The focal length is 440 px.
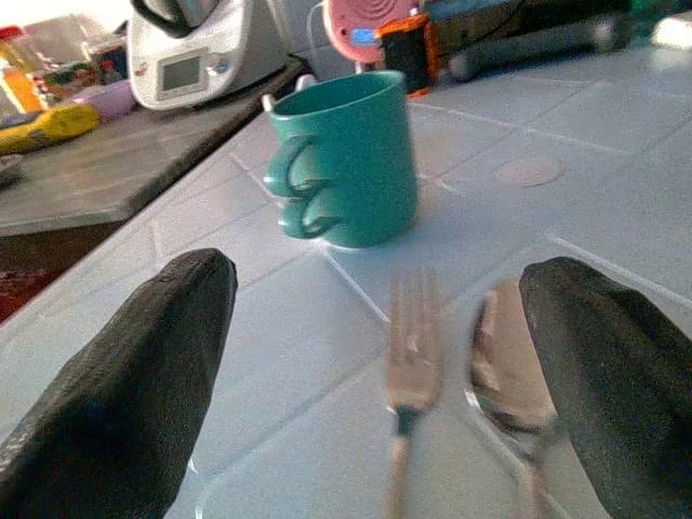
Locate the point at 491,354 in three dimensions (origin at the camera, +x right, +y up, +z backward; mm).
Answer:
(54, -36, -163)

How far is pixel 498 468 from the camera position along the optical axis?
142mm

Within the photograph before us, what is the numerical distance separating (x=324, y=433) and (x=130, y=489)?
0.390 ft

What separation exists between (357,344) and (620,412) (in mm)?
144

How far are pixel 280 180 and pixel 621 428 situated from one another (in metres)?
0.175

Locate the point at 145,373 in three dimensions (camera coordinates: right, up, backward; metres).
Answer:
(-0.028, -0.016, -0.061)

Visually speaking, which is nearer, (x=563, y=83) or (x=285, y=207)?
(x=285, y=207)

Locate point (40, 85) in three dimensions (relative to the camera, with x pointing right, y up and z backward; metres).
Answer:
(-0.740, 0.413, -1.058)

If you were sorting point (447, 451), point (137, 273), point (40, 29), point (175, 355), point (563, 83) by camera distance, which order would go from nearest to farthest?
point (175, 355), point (447, 451), point (137, 273), point (563, 83), point (40, 29)

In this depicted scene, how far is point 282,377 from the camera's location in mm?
201

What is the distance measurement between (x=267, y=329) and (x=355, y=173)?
9.5 cm

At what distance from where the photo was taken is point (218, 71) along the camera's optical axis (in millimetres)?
774

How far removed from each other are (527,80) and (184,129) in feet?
1.706

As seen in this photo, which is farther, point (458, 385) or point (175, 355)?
point (458, 385)

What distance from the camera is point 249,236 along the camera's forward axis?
0.331m

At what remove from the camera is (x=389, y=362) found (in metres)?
0.192

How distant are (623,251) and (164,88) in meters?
0.836

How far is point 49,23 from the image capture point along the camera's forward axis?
1.121 meters

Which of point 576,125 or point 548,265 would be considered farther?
point 576,125

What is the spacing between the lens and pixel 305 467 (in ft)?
0.529

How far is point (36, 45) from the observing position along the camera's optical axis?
45.94 inches

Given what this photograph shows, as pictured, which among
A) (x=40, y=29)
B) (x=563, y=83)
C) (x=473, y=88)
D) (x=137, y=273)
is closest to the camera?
(x=137, y=273)

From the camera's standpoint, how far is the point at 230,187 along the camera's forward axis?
0.436 m
